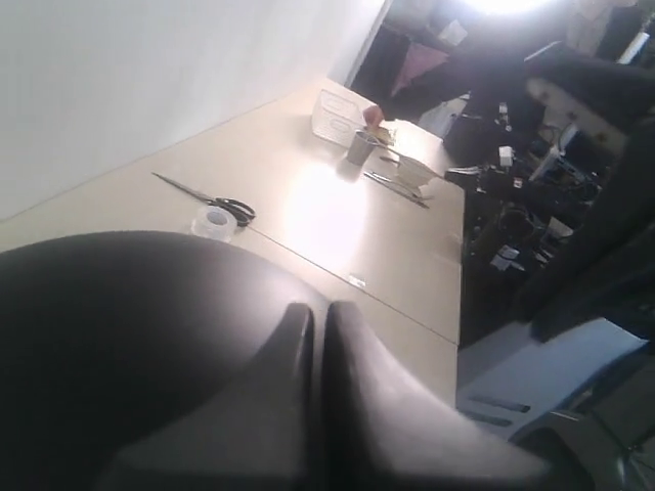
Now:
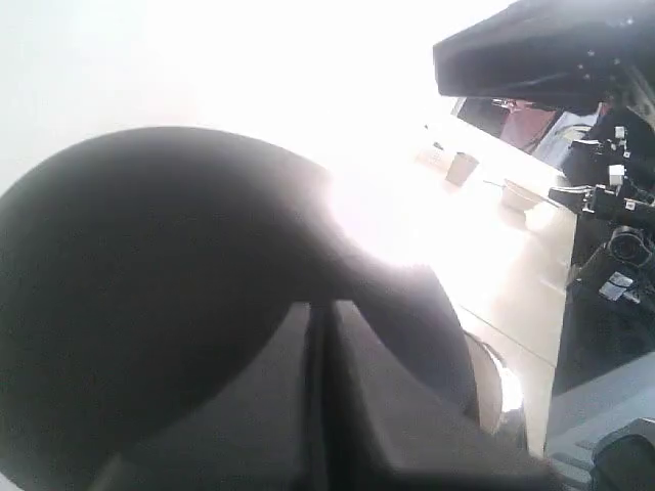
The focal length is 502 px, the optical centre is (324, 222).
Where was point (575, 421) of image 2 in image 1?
[468, 381]
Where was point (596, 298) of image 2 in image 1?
[486, 268]
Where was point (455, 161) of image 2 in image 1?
[355, 140]
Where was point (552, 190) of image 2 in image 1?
[448, 172]
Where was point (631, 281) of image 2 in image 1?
[518, 252]
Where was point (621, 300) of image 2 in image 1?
[509, 269]
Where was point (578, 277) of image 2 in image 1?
[472, 251]
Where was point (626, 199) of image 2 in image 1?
[515, 178]
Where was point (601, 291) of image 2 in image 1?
[491, 263]
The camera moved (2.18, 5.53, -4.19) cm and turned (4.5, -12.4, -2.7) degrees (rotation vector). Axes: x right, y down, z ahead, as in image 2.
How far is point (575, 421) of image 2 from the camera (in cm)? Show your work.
Same point in image 1: (468, 381)
Lens distortion: small
With the camera's turn undone = (468, 381) rotated by (-4.5, 12.4, 2.7) degrees = (592, 453)
Parallax in y = 453 − 421 = 32 px
Pixels from centre = 453 − 222 = 231 px
Depth = (focal length × move down − pixels from centre × move ahead) ÷ parallax = (502 × 5.53 − 231 × (-4.19)) ÷ 32 = (2776.06 − (-967.89)) ÷ 32 = 3743.95 ÷ 32 = 117.0 cm
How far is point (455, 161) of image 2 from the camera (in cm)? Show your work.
Same point in image 1: (355, 140)
Lens distortion: small
With the camera's turn undone = (355, 140) rotated by (-4.5, 12.4, 2.7) degrees = (470, 182)
Parallax in y = 182 − 161 = 21 px
Pixels from centre = 182 − 222 = -40 px
Depth = (focal length × move down − pixels from centre × move ahead) ÷ parallax = (502 × 5.53 − (-40) × (-4.19)) ÷ 21 = (2776.06 − 167.6) ÷ 21 = 2608.46 ÷ 21 = 124.2 cm
